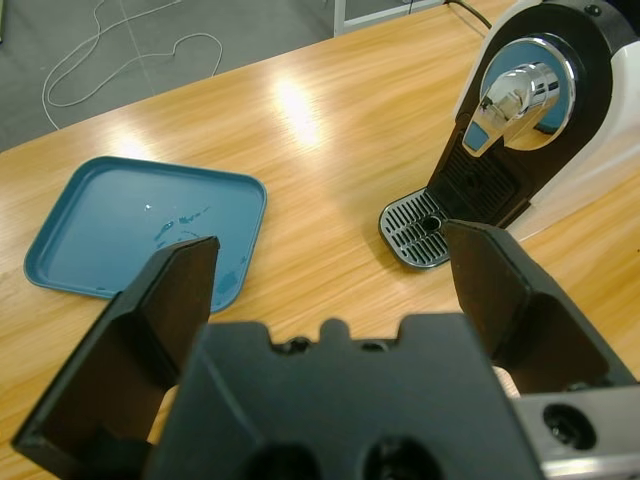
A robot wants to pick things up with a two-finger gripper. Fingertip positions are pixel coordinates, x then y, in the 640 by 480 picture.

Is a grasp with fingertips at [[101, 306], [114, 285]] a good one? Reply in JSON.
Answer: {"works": true}

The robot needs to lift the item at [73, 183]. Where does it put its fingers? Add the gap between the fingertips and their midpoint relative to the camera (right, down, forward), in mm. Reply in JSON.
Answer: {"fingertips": [[169, 186], [177, 154]], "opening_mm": 50, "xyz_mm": [-189, -110, 366]}

